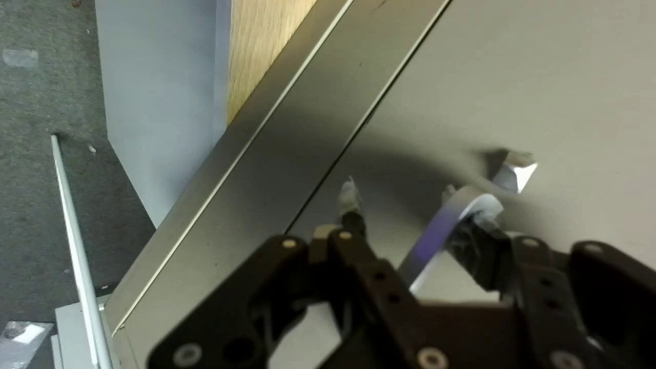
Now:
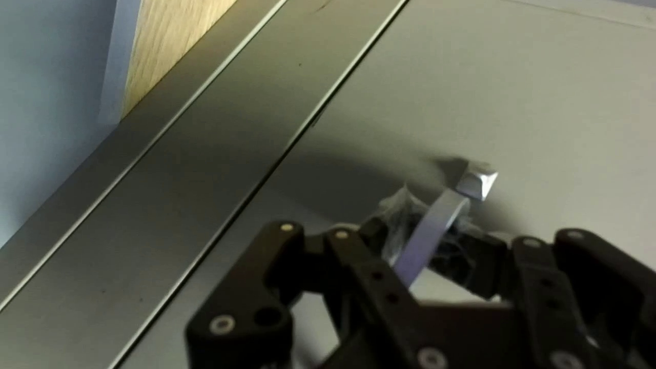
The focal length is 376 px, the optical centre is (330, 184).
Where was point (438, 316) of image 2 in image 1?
on the gripper
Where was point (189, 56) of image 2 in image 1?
[274, 65]
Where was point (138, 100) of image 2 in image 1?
[237, 109]
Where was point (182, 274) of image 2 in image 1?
hidden
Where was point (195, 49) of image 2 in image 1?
[279, 59]
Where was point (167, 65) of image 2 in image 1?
[258, 76]
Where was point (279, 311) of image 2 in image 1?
on the gripper
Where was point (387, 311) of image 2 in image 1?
on the gripper
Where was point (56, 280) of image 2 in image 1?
[187, 254]
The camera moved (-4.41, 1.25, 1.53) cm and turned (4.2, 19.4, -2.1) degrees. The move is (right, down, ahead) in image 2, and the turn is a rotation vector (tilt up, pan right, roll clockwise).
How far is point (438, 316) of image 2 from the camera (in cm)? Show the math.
Same point in image 1: it moves with the camera, so can't triangulate
Depth by eye ~ 8.3 cm
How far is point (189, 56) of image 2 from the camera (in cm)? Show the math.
Same point in image 1: (274, 65)
Lens distortion: small
Corrected for the turn = (274, 65) rotated by (-4.2, -19.4, 2.1) degrees = (139, 79)
Shift in x = 139 - 189 = -50 px
Pixels from centre = 139 - 330 = -191 px
Depth = (focal length * move right - pixels from centre * move ahead) / shift = (376 * (-4.41) - (-191) * 1.53) / (-50) = (-1658.16 - (-292.23)) / (-50) = -1365.93 / (-50) = 27.3 cm
